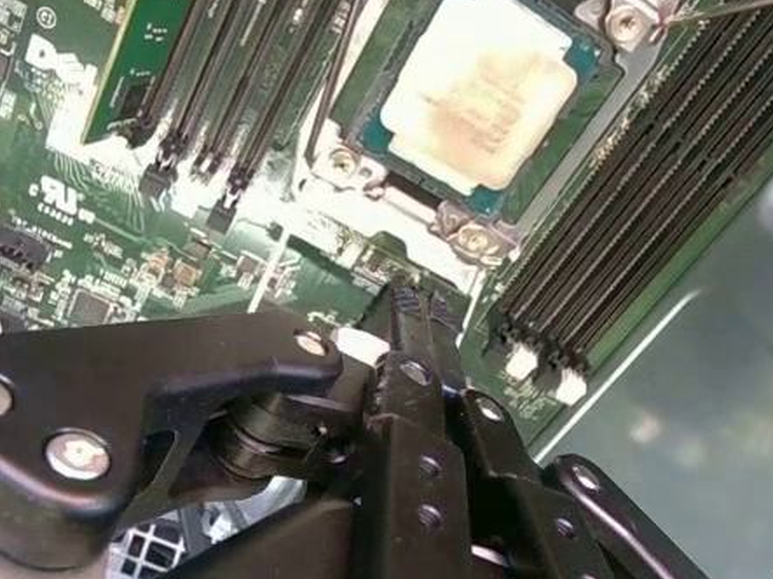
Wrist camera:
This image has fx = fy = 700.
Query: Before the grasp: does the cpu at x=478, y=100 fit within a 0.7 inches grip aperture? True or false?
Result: false
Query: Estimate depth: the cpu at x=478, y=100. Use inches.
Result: 7.4 inches
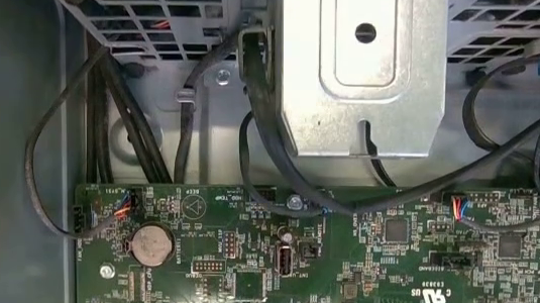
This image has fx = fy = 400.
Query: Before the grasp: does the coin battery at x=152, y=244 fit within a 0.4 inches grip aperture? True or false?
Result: false
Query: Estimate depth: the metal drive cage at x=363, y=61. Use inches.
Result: 4.6 inches
